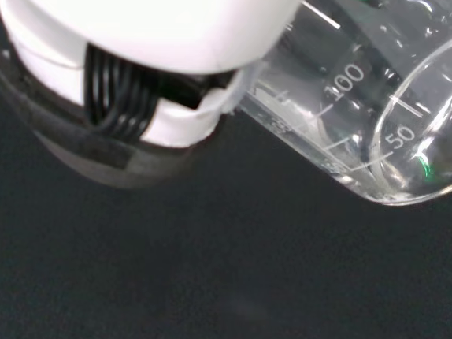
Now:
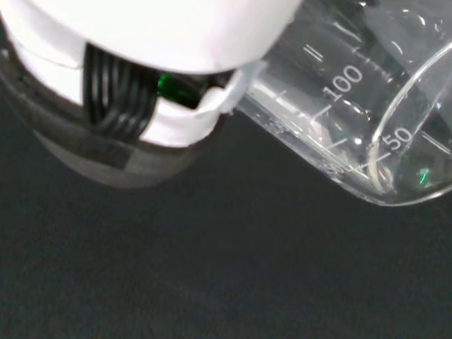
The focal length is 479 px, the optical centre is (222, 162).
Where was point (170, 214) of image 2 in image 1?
[194, 237]
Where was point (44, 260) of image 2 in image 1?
[74, 283]
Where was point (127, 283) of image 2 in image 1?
[152, 307]
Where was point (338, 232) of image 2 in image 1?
[370, 256]
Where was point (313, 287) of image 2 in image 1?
[345, 316]
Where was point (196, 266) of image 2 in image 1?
[220, 291]
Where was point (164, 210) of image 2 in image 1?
[188, 233]
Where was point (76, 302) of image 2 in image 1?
[103, 325]
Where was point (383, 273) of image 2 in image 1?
[423, 302]
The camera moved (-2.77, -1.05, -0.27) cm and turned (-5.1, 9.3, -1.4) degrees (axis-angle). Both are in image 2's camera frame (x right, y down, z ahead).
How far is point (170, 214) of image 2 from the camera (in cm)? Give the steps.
Same point in image 1: (194, 237)
Lens distortion: small
Without the rotation = (194, 237) rotated by (5.1, -9.3, 1.4) degrees = (114, 193)
Shift in x = 114 - 170 = -56 px
Pixels from centre = 114 - 222 = -108 px
Depth = (focal length × move right - pixels from centre × move ahead) / shift = (479 × (-2.77) - (-108) × (-0.27)) / (-56) = (-1326.83 - 29.16) / (-56) = -1355.99 / (-56) = 24.2 cm
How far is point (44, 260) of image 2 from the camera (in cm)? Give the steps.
Same point in image 1: (74, 283)
Lens distortion: small
Without the rotation = (74, 283) rotated by (5.1, -9.3, 1.4) degrees = (-15, 240)
Shift in x = -15 - 44 = -59 px
Pixels from centre = -15 - 222 = -237 px
Depth = (focal length × move right - pixels from centre × move ahead) / shift = (479 × (-2.77) - (-237) × (-0.27)) / (-59) = (-1326.83 - 63.99) / (-59) = -1390.82 / (-59) = 23.6 cm
